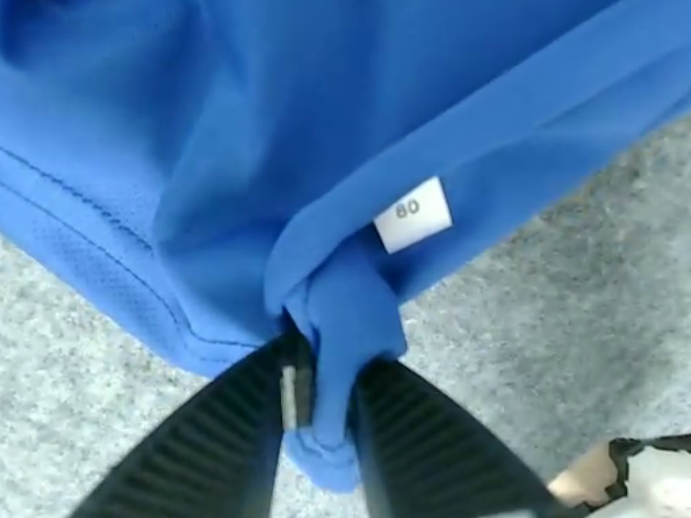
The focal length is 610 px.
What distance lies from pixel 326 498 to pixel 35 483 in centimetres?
9.8

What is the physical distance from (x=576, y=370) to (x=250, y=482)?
149 millimetres

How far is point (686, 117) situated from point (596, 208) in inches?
1.27

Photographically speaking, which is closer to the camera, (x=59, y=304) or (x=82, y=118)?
(x=82, y=118)

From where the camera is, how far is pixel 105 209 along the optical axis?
137 millimetres

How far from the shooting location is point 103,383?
7.31 inches

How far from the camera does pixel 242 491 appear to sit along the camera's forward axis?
89 millimetres

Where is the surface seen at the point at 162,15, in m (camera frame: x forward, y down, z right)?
(0.120, -0.048, -0.036)

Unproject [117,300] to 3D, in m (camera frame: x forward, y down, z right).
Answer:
(0.150, 0.010, -0.055)

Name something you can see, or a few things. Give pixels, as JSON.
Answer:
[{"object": "blue shirt", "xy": [330, 84]}, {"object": "small white label", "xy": [410, 214]}]

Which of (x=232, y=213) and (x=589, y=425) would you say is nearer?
(x=232, y=213)

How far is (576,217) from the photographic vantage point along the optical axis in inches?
6.86

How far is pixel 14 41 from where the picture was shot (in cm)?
11.7

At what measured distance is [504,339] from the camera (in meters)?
0.197

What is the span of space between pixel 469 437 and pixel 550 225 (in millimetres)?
93

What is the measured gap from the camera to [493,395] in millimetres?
210

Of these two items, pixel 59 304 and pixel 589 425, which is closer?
pixel 59 304

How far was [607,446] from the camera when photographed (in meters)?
0.233
